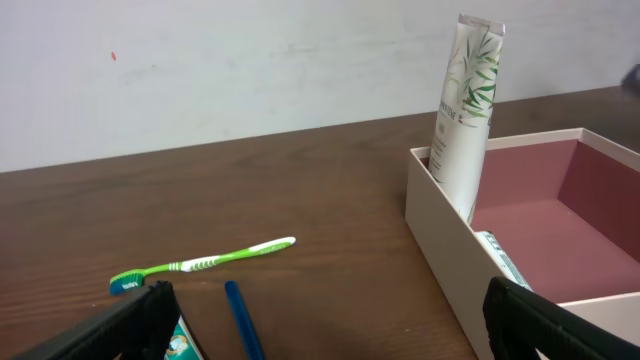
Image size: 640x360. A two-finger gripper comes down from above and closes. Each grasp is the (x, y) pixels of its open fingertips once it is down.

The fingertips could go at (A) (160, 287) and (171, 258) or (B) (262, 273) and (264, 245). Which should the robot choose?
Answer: A

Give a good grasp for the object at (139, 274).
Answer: [[207, 254], [208, 274]]

